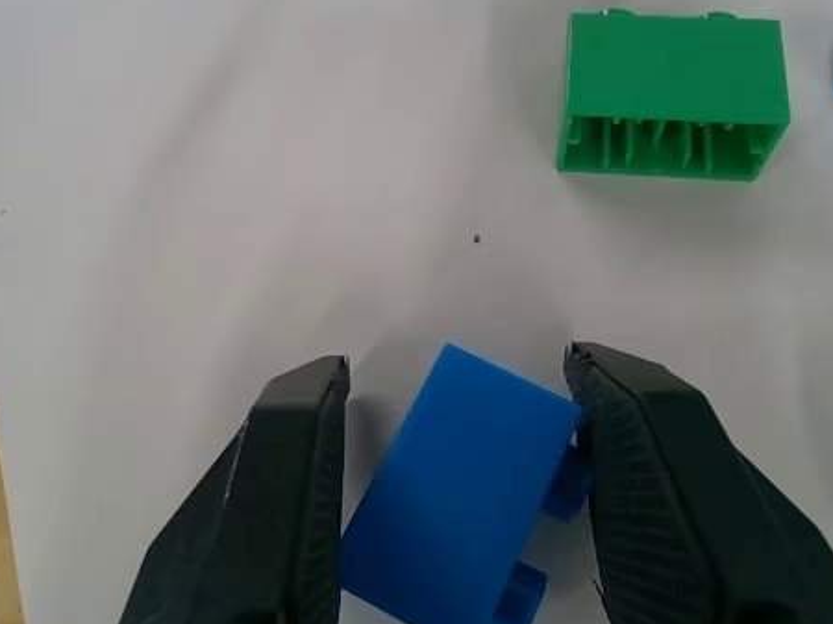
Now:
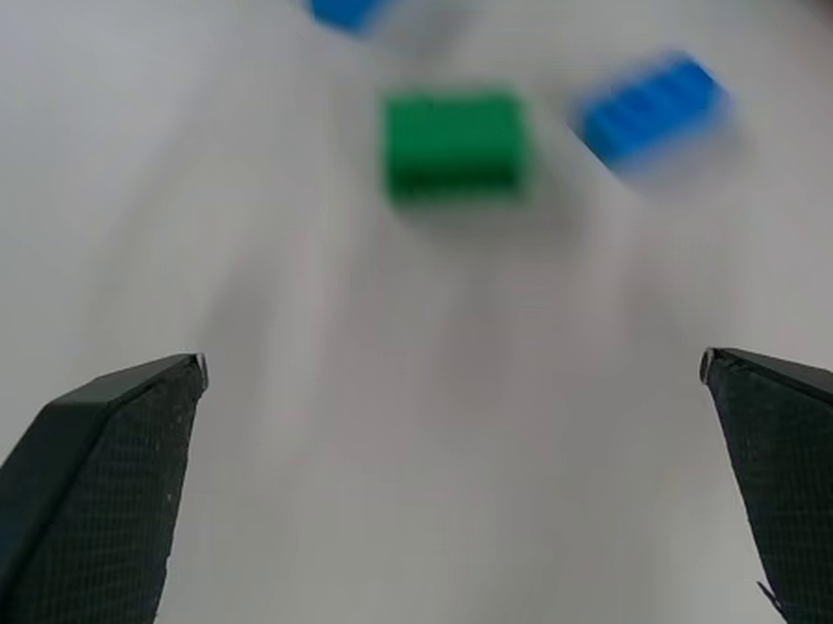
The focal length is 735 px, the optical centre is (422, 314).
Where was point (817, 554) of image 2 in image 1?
on the gripper
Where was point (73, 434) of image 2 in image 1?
on the gripper
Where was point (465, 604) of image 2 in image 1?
out of view
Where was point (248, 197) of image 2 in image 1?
[364, 140]
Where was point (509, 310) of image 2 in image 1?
[720, 342]
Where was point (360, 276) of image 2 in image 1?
[505, 267]
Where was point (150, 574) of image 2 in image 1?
on the gripper
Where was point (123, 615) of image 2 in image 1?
on the gripper
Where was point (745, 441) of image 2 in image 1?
on the gripper
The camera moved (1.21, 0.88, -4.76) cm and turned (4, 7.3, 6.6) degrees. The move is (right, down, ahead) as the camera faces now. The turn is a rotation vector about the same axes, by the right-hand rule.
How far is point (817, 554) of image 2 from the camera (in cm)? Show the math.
Same point in image 1: it moves with the camera, so can't triangulate
Depth by eye ≈ 7.6 cm
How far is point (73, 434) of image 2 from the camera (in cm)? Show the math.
Same point in image 1: it moves with the camera, so can't triangulate
Depth by eye ≈ 7.0 cm
